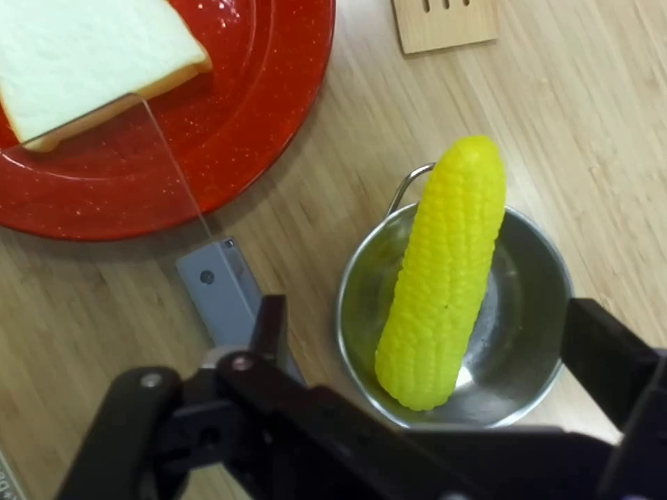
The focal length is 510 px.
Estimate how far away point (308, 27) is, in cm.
27.5
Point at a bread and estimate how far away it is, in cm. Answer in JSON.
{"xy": [73, 53], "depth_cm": 26.5}
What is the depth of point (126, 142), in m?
0.29
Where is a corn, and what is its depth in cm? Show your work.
Location: (447, 261)
Edges: (403, 260), (485, 283)
Size in the image = √((485 - 403)² + (283 - 260)²) = 85 px
Real size ≈ 3.8 cm
Depth = focal length · real size / size in the image = 510 · 3.8 / 85 = 22.8 cm
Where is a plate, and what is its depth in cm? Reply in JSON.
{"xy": [231, 117], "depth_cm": 28.5}
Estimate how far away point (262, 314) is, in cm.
14.1
